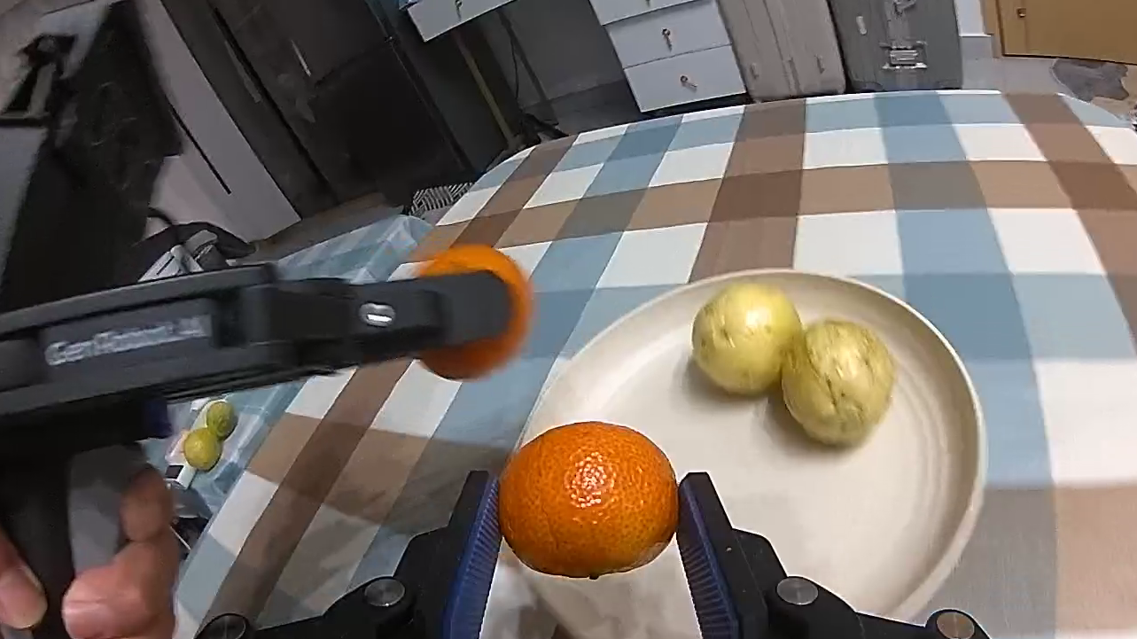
Which way should I slide the crop box to centre the cream round plate located at (879, 518), left or right?

Right.

Should the camera pan right to bring the cream round plate located at (879, 518) to the centre of the shot?

Yes.

